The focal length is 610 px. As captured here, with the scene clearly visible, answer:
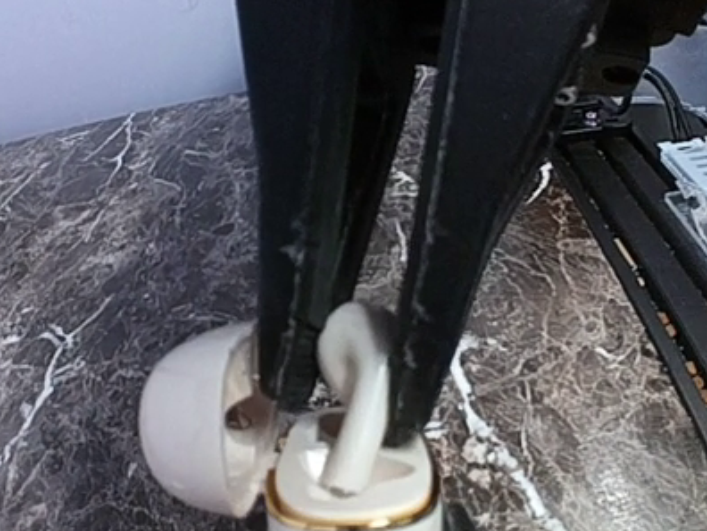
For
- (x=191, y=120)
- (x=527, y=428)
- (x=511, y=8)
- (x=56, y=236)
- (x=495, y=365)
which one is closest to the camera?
(x=511, y=8)

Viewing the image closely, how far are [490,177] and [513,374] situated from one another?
226 millimetres

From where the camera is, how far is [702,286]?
11.92 inches

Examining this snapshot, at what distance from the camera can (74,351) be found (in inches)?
13.56

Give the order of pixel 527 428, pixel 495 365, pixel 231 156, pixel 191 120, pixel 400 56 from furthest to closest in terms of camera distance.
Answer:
pixel 191 120 → pixel 231 156 → pixel 495 365 → pixel 527 428 → pixel 400 56

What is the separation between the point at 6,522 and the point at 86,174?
0.388 m

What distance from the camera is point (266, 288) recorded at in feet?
0.267

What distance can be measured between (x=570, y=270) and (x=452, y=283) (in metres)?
0.279

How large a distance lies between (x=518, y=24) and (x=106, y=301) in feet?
1.201

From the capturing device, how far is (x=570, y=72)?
70 mm

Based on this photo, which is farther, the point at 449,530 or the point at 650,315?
the point at 650,315

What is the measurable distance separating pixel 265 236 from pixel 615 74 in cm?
8.3

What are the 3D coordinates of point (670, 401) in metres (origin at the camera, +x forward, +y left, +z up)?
(0.248, -0.142, -0.064)

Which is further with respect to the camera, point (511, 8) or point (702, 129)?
point (702, 129)

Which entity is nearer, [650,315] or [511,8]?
[511,8]

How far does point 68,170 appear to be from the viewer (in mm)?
575

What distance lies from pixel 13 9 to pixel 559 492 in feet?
2.636

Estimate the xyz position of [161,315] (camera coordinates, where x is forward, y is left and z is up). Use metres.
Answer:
(0.360, 0.116, -0.032)

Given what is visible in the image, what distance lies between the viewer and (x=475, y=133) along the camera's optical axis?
72 mm

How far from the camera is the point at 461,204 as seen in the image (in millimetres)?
74

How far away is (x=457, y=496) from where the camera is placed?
0.236m

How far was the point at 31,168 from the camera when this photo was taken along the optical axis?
600 millimetres

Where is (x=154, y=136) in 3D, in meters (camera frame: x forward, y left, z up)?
(0.603, 0.207, 0.131)
